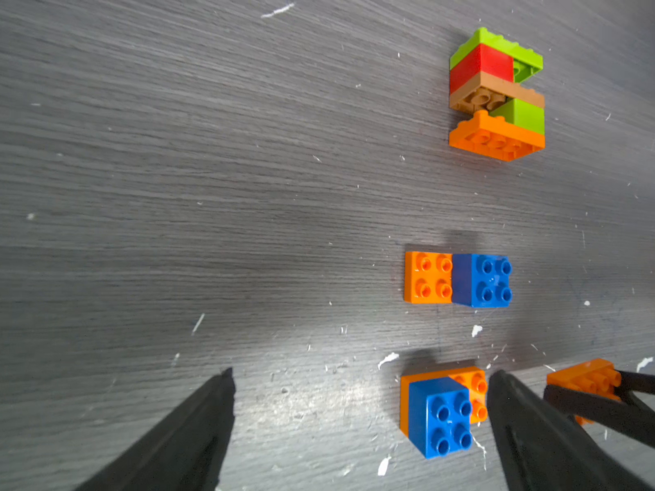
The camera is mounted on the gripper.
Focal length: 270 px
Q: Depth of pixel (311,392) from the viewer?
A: Roughly 16.2 centimeters from the viewpoint.
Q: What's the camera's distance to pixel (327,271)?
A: The camera is 16.8 centimeters from pixel (327,271).
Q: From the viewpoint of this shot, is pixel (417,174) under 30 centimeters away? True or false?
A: true
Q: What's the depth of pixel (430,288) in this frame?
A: About 17.1 centimeters.
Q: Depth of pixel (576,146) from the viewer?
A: Roughly 24.4 centimeters from the viewpoint.
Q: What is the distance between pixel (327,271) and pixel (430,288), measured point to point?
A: The distance is about 6.7 centimeters.
